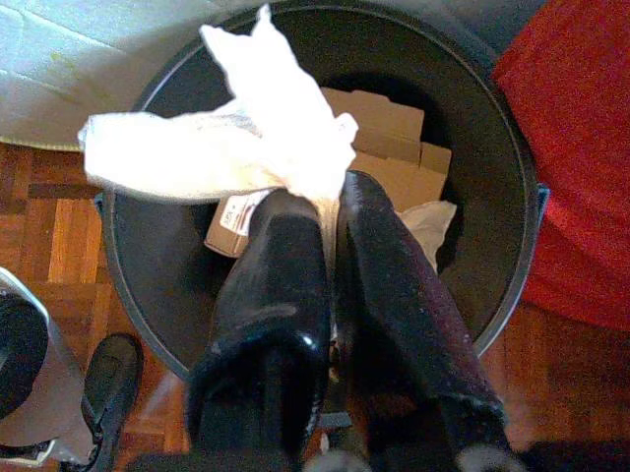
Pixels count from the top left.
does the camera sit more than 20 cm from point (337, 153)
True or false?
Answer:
False.
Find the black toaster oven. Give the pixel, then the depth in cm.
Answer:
No black toaster oven in view.
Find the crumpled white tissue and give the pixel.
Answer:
(250, 147)
